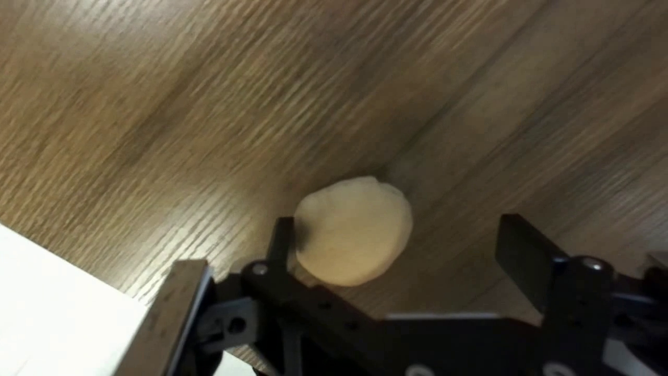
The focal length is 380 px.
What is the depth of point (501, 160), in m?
0.171
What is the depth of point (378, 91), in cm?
15.5
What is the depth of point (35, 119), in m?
0.154
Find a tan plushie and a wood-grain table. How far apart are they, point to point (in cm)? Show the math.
Tan plushie: pixel (353, 229), depth ≈ 15.3 cm
Wood-grain table: pixel (209, 105), depth ≈ 15.4 cm
Gap in the image plane ≈ 7.7 cm
Depth gap = 15.4 − 15.3 = 0.1 cm
Straight-line distance = √(gap in the image plane² + depth gap²) = √(7.7² + 0.1²) = 7.7 cm
